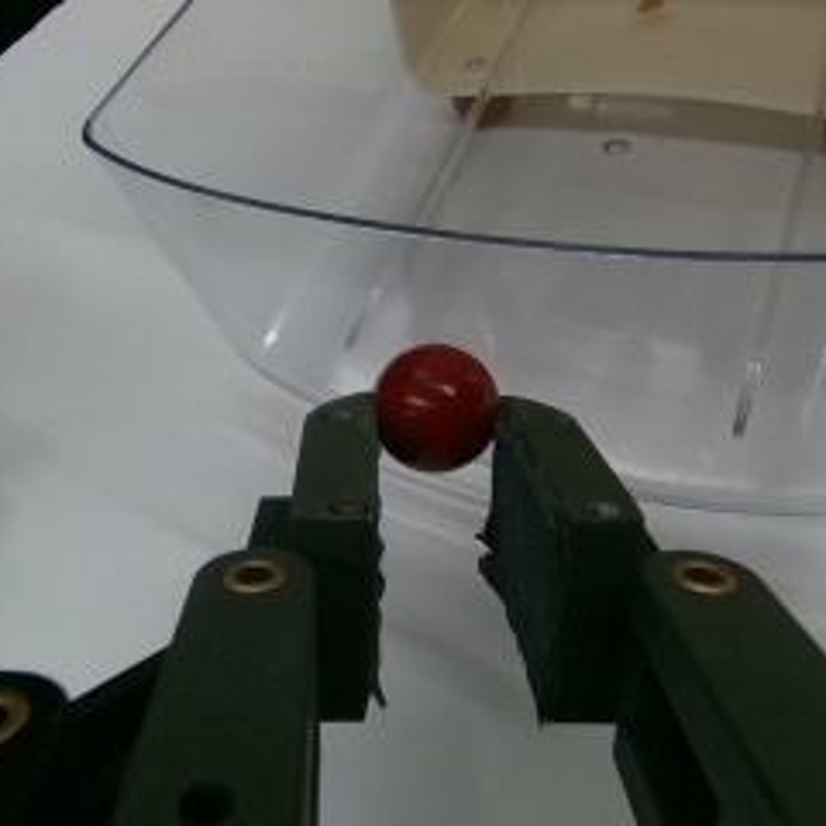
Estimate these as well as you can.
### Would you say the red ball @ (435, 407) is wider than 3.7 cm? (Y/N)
N.

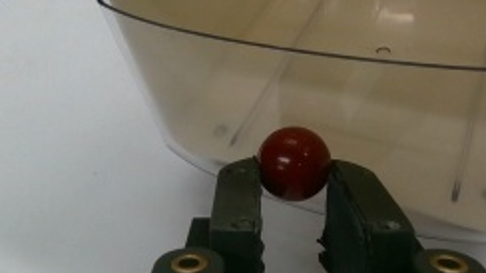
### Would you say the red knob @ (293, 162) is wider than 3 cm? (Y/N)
N.

